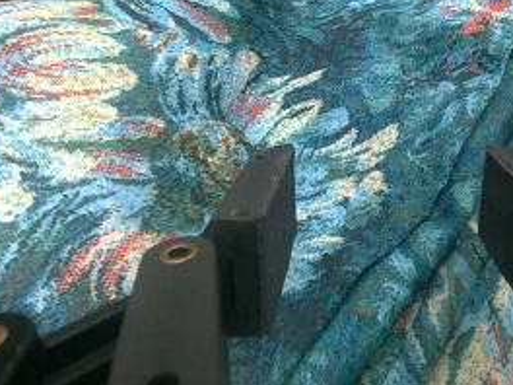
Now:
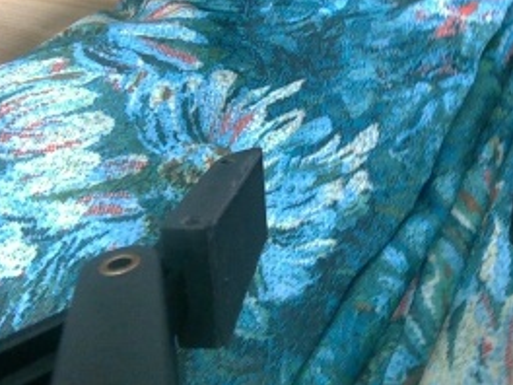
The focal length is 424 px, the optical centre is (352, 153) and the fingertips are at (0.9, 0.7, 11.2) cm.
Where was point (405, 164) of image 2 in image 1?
[422, 168]
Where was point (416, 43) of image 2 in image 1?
[443, 39]
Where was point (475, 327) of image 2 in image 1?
[481, 359]
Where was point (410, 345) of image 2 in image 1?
[410, 363]
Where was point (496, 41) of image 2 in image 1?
out of view
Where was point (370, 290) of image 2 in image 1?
[372, 296]
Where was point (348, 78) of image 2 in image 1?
[371, 71]
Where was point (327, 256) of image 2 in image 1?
[333, 253]
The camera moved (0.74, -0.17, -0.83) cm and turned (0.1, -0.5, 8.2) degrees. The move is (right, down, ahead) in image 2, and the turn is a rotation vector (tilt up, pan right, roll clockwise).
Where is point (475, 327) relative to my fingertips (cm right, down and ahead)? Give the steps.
In image 1: (481, 359)
Lens distortion: small
Corrected for the turn = (481, 359) rotated by (-0.1, 0.5, -8.2) degrees = (513, 340)
Disparity in x = 513 - 475 = 38 px
Pixels from centre = 513 - 352 = 161 px
Depth = (focal length × move right - pixels from centre × move ahead) / disparity = (424 × 0.74 - 161 × (-0.83)) / 38 = (313.76 - (-133.63)) / 38 = 447.39 / 38 = 11.8 cm
Right of the camera = (x - centre x) × depth / focal length = (475 - 352) × 11.8 / 424 = 3.4 cm
Down from the camera = (y - centre y) × depth / focal length = (327 - 153) × 11.8 / 424 = 4.8 cm
Offset = (right, down, depth) - fingertips = (3.4, 4.8, 11.8) - (0.9, 0.7, 11.2) = (2.5, 4.1, 0.6) cm
Is that point where the fingertips would close? no
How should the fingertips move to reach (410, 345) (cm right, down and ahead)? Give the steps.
In image 1: (410, 363)
Lens distortion: small
Corrected for the turn = (410, 363) rotated by (-0.1, 0.5, -8.2) degrees = (443, 354)
Disparity in x = 443 - 410 = 33 px
Pixels from centre = 443 - 352 = 91 px
Depth = (focal length × move right - pixels from centre × move ahead) / disparity = (424 × 0.74 - 91 × (-0.83)) / 33 = (313.76 - (-75.53)) / 33 = 389.29 / 33 = 11.8 cm
Right of the camera = (x - centre x) × depth / focal length = (410 - 352) × 11.8 / 424 = 1.6 cm
Down from the camera = (y - centre y) × depth / focal length = (345 - 153) × 11.8 / 424 = 5.3 cm
Offset = (right, down, depth) - fingertips = (1.6, 5.3, 11.8) - (0.9, 0.7, 11.2) = (0.7, 4.6, 0.6) cm
Is that point where the fingertips would close? no
